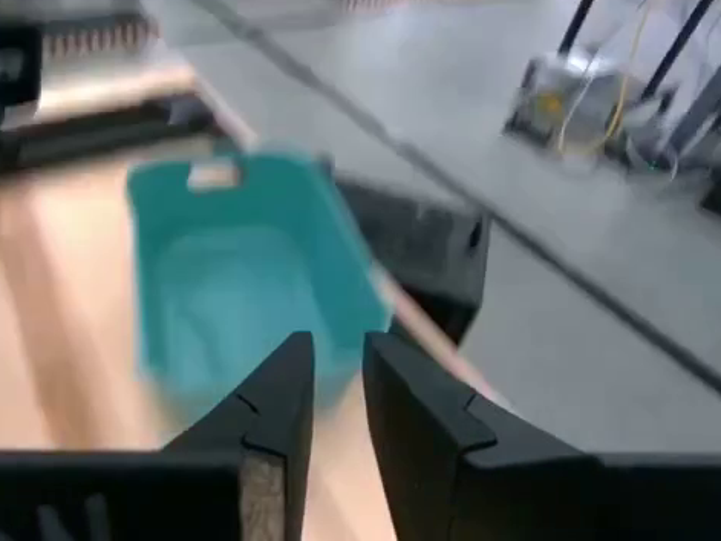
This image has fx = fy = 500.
If I nudge the gripper to the left, will it move toward the teal bin at pixel (x=253, y=262)? (yes/no)
Yes
If the gripper moves 0.5 metres forward, will its fingertips overshoot the teal bin at pixel (x=253, y=262)? (yes/no)
Yes
